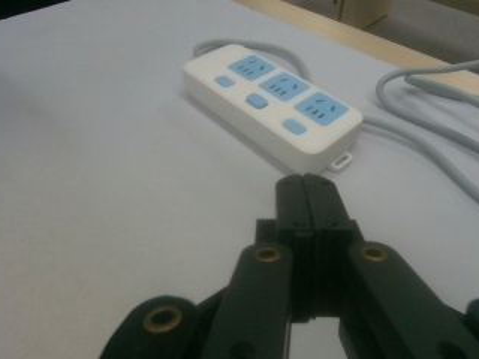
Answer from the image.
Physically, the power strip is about 17.2 centimeters in length.
